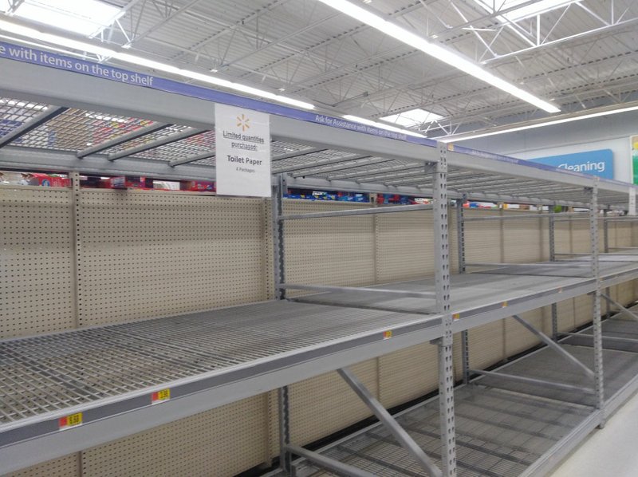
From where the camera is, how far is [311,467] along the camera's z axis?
2.75 meters

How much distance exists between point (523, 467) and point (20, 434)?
2795 mm

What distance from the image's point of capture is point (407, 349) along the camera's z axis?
3.73m

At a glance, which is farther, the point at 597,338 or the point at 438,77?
the point at 438,77

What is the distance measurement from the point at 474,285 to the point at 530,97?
21.9 feet

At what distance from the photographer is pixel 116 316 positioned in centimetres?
213

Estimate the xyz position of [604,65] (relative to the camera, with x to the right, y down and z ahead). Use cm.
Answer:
(604, -366, 941)

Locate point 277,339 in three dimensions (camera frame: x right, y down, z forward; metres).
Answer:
(-0.15, 0.36, 1.59)

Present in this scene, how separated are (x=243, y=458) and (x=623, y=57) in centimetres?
1022

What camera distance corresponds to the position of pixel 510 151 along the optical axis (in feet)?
45.5

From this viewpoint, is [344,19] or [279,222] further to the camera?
[344,19]

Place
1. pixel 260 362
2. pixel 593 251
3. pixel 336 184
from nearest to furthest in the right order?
pixel 260 362, pixel 336 184, pixel 593 251

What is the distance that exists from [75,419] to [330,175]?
2.04 meters

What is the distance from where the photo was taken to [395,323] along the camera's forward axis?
1845 millimetres

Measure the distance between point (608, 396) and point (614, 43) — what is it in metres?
7.43

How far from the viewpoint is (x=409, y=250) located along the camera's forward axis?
386 cm

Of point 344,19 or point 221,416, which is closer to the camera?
point 221,416

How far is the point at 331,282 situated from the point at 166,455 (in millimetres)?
1484

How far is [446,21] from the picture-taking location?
7578 mm

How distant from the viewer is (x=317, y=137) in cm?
150

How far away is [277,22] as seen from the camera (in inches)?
293

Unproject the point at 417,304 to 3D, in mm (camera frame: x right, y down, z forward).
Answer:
(518, 346, 2338)

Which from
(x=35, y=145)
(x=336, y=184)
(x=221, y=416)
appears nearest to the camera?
(x=35, y=145)
